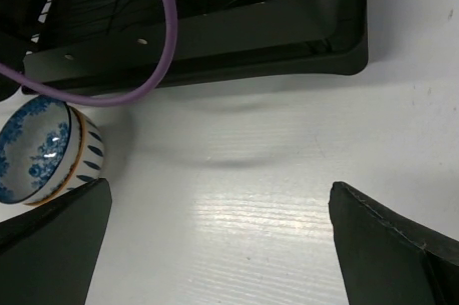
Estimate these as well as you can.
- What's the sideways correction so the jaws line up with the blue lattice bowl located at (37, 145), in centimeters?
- Left: 21.9 centimeters
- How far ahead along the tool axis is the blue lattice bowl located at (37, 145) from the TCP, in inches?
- 7.9 inches
